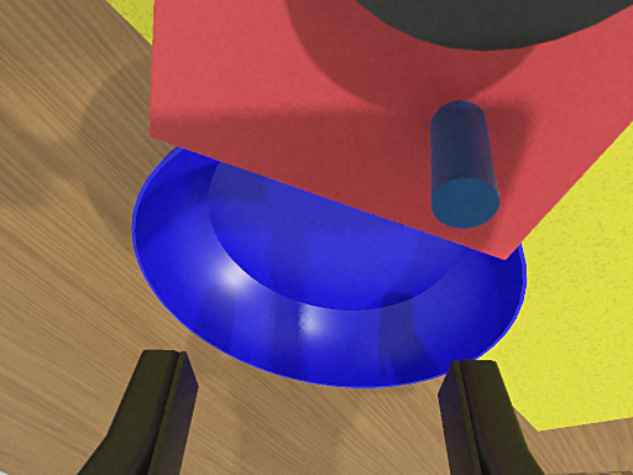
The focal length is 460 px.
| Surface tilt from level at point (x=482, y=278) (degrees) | 55 |
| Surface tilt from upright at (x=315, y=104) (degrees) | 90 |
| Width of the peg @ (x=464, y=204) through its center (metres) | 0.008 |
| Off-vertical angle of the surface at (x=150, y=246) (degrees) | 12 |
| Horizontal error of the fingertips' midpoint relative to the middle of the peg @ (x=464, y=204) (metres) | 0.074 |
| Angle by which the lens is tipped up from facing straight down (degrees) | 45 |
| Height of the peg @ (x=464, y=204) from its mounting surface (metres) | 0.019 |
